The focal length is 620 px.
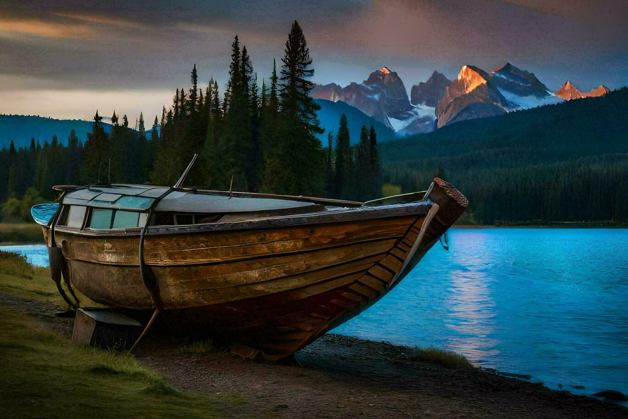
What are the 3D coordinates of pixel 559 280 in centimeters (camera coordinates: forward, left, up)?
(4571, -1821, -530)

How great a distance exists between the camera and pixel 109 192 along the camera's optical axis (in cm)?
1216

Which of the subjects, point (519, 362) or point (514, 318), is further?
point (514, 318)

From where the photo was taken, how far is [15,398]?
6549mm

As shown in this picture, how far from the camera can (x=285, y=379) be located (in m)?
9.70

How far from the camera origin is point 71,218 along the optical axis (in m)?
12.7

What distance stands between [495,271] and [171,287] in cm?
4663

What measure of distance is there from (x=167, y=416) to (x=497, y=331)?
20.0 meters

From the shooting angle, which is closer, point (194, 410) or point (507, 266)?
point (194, 410)

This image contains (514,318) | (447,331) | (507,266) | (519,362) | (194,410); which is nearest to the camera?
(194,410)

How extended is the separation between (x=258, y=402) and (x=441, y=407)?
2.79m

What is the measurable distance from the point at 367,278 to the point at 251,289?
1.84 m

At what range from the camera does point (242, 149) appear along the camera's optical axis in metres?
74.7

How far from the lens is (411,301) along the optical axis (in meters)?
32.3

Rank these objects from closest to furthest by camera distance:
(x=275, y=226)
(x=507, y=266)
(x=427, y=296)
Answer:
(x=275, y=226) → (x=427, y=296) → (x=507, y=266)

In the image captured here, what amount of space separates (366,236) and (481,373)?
6577mm

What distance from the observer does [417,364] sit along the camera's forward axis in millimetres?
13526

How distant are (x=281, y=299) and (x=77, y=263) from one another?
5.09 meters

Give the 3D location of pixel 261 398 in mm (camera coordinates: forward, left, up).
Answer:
(8474, 716, -2570)

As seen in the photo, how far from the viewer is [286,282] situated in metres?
9.56

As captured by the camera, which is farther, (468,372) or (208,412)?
(468,372)

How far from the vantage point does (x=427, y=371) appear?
42.0 ft

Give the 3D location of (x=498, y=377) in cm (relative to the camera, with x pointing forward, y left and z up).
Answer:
(1386, -415, -377)
